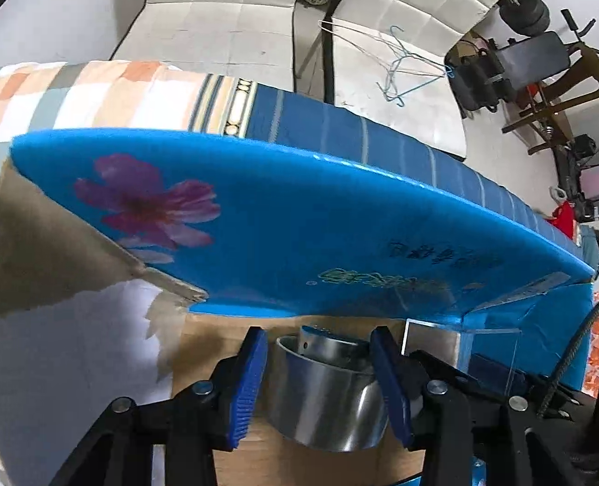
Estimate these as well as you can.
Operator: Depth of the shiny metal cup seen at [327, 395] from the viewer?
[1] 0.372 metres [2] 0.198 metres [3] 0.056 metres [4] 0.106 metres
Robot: 4
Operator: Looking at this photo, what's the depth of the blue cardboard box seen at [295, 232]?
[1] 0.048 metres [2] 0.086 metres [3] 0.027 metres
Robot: 2
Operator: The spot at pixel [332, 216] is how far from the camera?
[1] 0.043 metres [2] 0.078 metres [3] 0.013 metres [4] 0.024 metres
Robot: 2
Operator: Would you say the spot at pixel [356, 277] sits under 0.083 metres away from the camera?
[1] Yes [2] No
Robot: 2
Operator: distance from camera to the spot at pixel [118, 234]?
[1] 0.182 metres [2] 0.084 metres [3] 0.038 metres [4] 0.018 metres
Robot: 2
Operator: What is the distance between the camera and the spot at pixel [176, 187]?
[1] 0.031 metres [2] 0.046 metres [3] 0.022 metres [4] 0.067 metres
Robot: 4
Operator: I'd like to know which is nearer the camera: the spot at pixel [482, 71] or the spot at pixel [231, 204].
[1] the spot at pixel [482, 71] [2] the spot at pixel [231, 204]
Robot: 2
